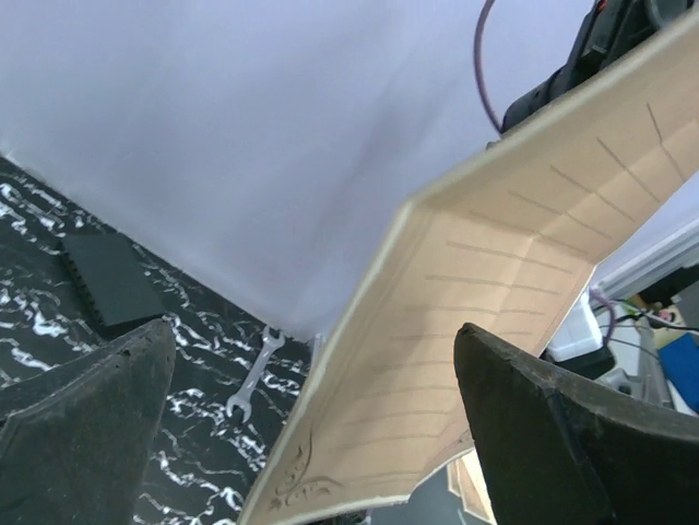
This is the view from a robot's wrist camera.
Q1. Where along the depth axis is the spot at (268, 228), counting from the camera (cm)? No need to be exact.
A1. Approximately 81 cm.

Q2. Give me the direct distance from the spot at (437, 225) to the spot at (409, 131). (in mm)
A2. 612 mm

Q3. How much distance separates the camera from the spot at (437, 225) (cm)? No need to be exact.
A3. 13 cm, roughly.

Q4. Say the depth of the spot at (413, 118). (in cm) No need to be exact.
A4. The camera is 70 cm from the spot at (413, 118).

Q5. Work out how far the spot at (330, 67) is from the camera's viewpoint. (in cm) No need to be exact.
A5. About 66 cm from the camera.

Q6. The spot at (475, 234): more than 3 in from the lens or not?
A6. Yes

